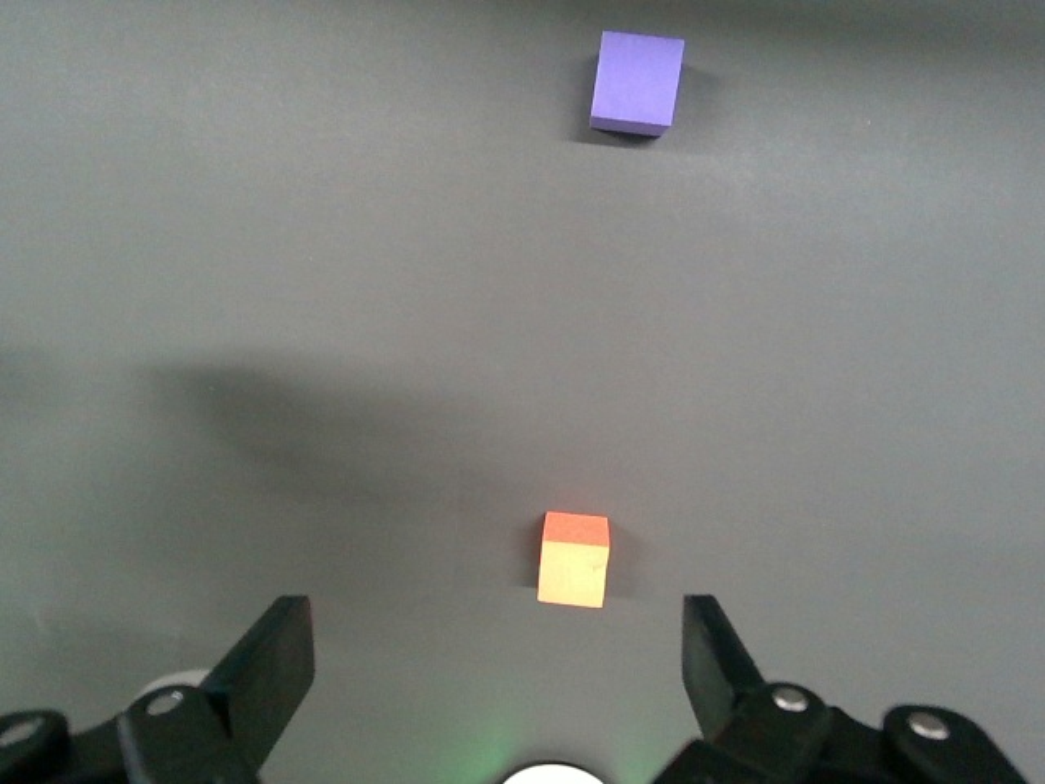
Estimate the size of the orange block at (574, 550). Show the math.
Real size ≈ 8.1 cm
Opposite edges: (569, 603), (578, 516)
Size in pixels = √((578 − 569)² + (603 − 516)²) = 87 px
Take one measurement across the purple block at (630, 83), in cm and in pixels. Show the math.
Real size ≈ 6.1 cm
Opposite edges: (597, 79), (676, 89)
Size in pixels = √((676 − 597)² + (89 − 79)²) = 80 px
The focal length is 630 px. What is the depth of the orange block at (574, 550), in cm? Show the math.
Distance = focal length × real size / size in pixels = 630 × 8.1 / 87 = 58.7 cm
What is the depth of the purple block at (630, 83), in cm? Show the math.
Distance = focal length × real size / size in pixels = 630 × 6.1 / 80 = 48.0 cm
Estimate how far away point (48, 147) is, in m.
0.578
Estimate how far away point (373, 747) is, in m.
0.710
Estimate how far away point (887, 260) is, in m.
0.539
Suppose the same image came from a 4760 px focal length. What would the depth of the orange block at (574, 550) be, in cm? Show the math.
Distance = focal length × real size / size in pixels = 4760 × 8.1 / 87 = 443.2 cm
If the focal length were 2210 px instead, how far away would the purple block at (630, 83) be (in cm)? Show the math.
Distance = focal length × real size / size in pixels = 2210 × 6.1 / 80 = 168.5 cm
